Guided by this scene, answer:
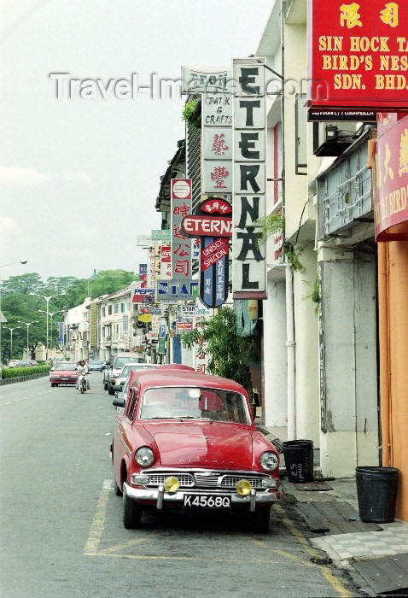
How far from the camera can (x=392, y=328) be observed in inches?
421

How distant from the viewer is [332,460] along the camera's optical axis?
14.0 m

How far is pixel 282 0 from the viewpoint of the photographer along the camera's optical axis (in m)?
18.0

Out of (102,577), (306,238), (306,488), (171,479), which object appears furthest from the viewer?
(306,238)

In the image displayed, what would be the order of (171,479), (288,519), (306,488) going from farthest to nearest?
(306,488) > (288,519) > (171,479)

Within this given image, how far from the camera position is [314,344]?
1628 cm

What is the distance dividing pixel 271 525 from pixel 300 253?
25.8ft

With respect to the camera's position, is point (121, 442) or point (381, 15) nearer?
point (381, 15)

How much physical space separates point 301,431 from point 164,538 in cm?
789

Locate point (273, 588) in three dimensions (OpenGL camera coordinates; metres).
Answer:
(0.56, -2.34, -7.29)

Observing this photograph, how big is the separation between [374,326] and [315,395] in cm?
258

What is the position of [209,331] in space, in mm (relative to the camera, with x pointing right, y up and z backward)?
(157, -932, -25453)

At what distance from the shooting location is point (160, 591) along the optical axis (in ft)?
23.0

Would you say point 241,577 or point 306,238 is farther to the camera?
point 306,238

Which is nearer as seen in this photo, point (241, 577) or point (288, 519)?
point (241, 577)

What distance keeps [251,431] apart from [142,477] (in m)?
1.71

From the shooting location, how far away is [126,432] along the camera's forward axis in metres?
10.3

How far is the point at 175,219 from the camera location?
1446 inches

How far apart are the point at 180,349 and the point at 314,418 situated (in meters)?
34.6

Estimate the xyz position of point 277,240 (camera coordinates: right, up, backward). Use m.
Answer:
(1.65, 1.31, -20.11)

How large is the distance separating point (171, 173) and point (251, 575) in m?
47.5

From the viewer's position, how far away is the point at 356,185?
38.5 feet

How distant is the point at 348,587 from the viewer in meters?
7.57
